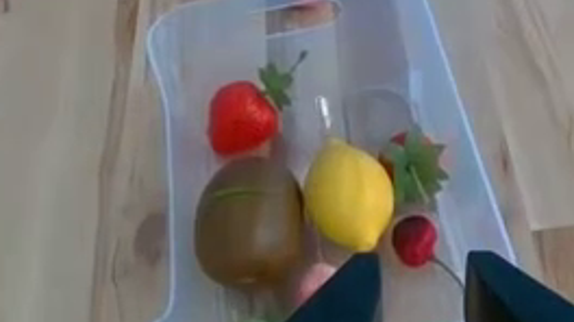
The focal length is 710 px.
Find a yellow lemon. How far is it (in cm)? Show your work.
Pixel: (351, 192)
Edge pixels: (328, 239), (370, 156)
Size in pixels = sqrt((370 - 328)**2 + (239 - 156)**2) = 93 px
Actual size ~ 4.6 cm
Depth = focal length * actual size / size in pixels = 710 * 4.6 / 93 = 35.1 cm
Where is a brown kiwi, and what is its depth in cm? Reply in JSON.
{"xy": [244, 220], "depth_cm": 33.3}
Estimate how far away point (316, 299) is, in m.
0.09
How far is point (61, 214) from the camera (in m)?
0.40
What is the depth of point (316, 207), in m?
0.35
